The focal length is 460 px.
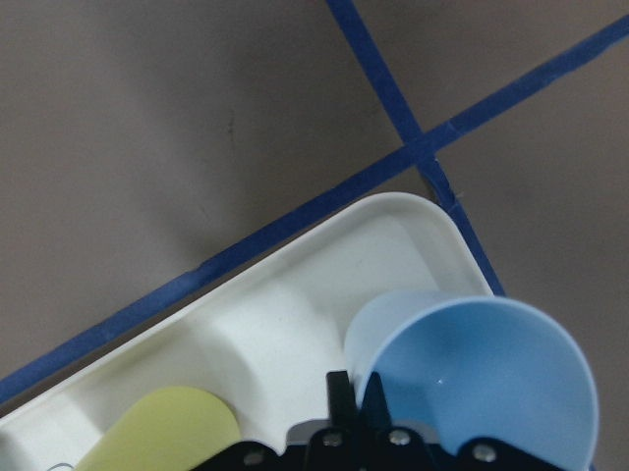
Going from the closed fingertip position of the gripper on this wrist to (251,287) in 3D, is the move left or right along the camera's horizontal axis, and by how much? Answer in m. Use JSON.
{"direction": "left", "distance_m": 0.043}

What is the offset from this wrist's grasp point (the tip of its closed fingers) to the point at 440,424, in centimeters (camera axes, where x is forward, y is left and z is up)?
(4.0, -4.2, -2.5)

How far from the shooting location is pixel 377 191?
0.212 meters

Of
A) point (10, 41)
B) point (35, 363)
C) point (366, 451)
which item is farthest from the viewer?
point (35, 363)

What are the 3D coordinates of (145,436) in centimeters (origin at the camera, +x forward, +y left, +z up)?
(16.9, 6.3, -7.4)

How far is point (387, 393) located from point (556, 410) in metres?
0.073

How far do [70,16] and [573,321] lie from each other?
0.895 ft

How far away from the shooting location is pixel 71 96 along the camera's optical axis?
196 mm

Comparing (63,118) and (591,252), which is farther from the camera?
(591,252)

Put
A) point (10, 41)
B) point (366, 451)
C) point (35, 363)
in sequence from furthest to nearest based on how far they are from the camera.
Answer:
point (35, 363), point (10, 41), point (366, 451)

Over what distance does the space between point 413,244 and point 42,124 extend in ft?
0.567

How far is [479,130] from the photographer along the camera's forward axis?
0.211 meters

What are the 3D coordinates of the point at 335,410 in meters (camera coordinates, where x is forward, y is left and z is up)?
(0.130, -0.005, -0.050)

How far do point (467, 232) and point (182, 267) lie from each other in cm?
13.6

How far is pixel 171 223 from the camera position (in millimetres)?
207

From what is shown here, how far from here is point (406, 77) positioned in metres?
0.205

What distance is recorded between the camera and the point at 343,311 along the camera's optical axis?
0.217 metres

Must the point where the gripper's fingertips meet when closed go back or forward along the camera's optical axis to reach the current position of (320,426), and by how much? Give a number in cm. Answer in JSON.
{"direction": "back", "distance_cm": 3.3}

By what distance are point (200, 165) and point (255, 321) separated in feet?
0.251

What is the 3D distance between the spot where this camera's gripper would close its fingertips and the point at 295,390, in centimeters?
6.8

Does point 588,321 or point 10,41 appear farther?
point 588,321

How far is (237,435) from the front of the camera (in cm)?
21.4

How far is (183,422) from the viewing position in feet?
0.596

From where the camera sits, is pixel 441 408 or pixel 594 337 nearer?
pixel 441 408

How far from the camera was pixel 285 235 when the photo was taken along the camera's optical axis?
21.2cm

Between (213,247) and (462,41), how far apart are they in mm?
146

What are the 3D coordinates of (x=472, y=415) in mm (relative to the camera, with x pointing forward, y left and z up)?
(194, -66, -76)
